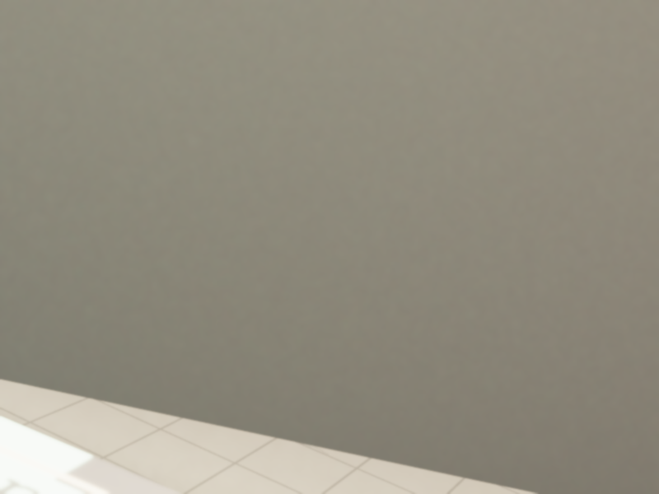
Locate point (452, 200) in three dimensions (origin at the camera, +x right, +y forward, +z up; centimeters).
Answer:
(3.6, 32.8, 1.4)

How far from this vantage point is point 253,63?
32.0 centimetres

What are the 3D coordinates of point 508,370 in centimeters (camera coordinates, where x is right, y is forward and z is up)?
(5.4, 34.1, -3.8)

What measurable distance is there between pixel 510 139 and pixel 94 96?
0.121 metres

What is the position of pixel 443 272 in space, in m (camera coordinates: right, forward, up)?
(0.034, 0.334, -0.008)

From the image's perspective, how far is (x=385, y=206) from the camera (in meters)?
0.329

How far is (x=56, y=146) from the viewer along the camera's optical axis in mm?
329

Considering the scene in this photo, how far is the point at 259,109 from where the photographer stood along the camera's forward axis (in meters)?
0.323

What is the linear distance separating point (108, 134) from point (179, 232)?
35 millimetres

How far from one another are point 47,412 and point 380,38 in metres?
0.148

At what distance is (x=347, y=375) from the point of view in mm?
344

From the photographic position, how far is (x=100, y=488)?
0.152m

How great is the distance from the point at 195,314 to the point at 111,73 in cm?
7.6

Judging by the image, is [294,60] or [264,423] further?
[264,423]

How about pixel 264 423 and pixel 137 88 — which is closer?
pixel 137 88

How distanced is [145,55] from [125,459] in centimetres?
11.5

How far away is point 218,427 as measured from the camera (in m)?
0.349

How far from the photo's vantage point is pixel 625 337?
33.6 centimetres

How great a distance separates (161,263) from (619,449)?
0.151 metres

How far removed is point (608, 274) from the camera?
13.04 inches
